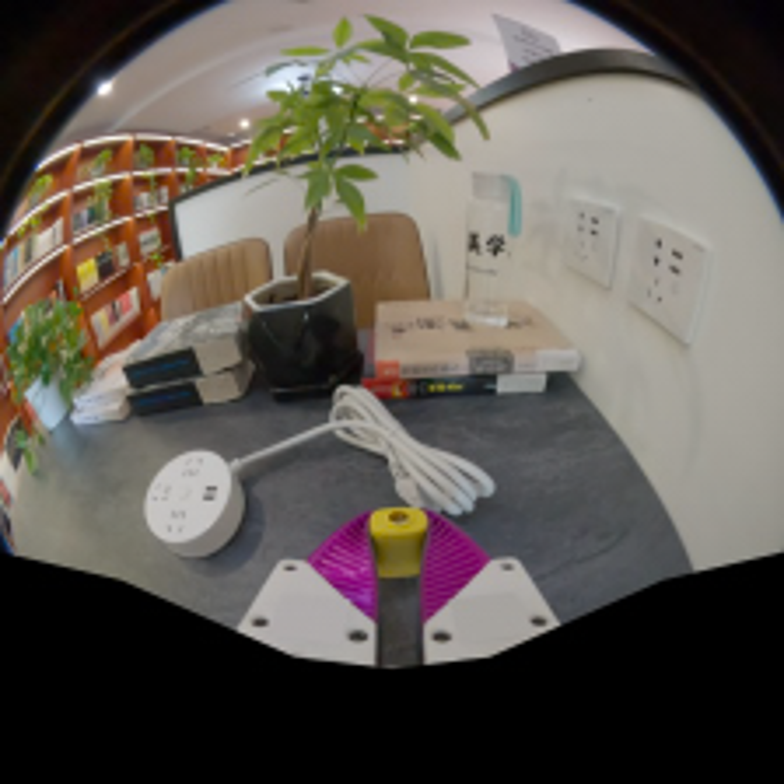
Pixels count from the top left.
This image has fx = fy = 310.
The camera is 21.1 centimeters above the table.
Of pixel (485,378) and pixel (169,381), pixel (485,378) is lower.
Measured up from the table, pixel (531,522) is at 0.0 centimeters.
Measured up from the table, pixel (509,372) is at 2.9 centimeters.
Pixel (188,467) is 2.9 centimeters above the table.
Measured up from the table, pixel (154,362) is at 7.4 centimeters.
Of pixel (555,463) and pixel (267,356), pixel (555,463) is lower.
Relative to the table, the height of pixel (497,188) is 21.6 centimeters.
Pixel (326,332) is 7.7 centimeters above the table.
